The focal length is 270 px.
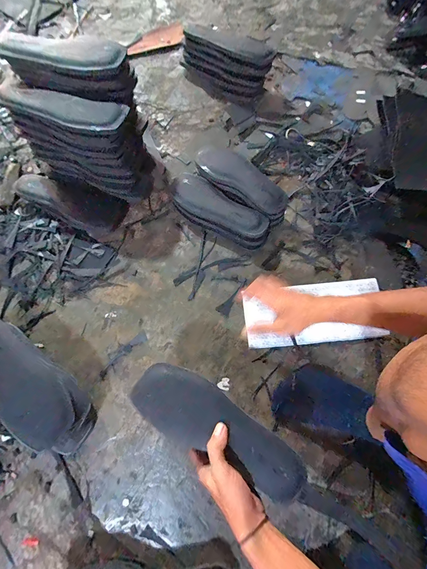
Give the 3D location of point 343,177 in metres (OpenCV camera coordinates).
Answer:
(0.302, -0.248, 0.616)

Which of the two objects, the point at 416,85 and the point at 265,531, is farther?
the point at 416,85

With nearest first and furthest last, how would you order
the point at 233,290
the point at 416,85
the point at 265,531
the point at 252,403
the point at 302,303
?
the point at 265,531 < the point at 302,303 < the point at 252,403 < the point at 233,290 < the point at 416,85

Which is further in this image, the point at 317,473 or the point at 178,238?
the point at 178,238

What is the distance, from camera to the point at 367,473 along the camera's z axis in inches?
18.22

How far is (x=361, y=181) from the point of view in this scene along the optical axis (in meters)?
0.616

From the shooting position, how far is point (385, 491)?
450mm

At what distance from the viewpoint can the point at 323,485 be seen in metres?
0.452

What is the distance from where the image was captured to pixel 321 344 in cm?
53.4

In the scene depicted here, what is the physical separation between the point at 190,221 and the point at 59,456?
52.6cm

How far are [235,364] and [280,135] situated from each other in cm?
59.1

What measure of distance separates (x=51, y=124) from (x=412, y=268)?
811 millimetres

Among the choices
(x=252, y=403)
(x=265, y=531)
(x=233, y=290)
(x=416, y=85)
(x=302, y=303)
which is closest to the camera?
(x=265, y=531)

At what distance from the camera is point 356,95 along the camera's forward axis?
30.00 inches

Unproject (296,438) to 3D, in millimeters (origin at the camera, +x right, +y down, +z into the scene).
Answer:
(149, 276, 476)

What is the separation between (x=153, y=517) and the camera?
442 mm

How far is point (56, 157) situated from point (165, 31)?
0.616 meters

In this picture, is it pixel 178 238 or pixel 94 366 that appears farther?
pixel 178 238

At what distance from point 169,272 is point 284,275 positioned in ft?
0.826

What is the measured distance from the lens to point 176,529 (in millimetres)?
438

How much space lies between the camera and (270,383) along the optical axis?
51.0cm

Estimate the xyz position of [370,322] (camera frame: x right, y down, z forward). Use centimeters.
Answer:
(22.4, 5.4, 37.8)

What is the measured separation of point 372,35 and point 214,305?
3.341 ft
